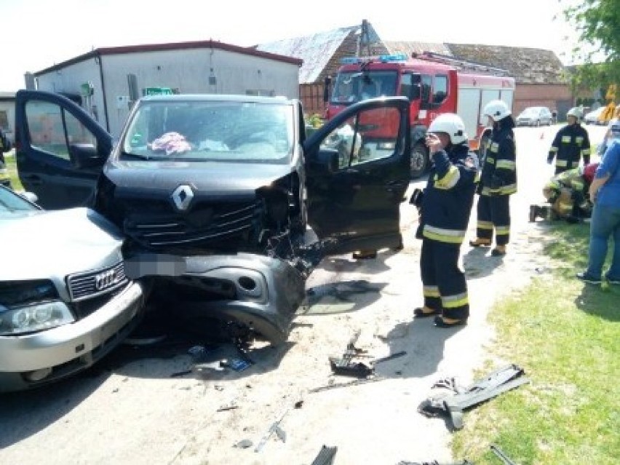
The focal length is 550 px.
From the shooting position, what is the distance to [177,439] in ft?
10.0

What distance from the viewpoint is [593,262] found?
18.2 ft

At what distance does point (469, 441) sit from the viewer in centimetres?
295

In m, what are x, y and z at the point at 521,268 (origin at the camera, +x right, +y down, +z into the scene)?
(2.42, 0.42, 6.27)

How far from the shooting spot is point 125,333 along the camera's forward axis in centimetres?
379

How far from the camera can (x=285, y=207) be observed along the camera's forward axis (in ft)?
14.7

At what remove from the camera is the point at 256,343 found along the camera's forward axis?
4.31 m

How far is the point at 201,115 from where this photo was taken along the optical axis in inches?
198

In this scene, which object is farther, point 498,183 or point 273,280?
point 498,183

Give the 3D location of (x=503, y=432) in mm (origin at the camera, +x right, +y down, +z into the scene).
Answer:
(1050, 1088, 2982)

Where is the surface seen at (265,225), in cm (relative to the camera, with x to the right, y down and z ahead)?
(-35, -6, 433)

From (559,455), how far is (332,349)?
181 cm

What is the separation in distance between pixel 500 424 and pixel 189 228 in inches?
97.6

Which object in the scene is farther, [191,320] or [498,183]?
[498,183]

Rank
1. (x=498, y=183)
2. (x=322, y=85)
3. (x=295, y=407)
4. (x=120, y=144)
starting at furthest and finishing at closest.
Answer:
(x=322, y=85), (x=498, y=183), (x=120, y=144), (x=295, y=407)

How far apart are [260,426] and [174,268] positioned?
1.31m

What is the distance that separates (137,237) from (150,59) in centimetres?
1784

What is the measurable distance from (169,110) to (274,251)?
1779 millimetres

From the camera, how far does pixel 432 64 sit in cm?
1348

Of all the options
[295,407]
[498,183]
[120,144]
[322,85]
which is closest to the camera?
[295,407]

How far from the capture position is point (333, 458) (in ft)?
9.31

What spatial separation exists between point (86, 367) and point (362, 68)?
1035 cm

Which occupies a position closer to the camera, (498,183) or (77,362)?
(77,362)
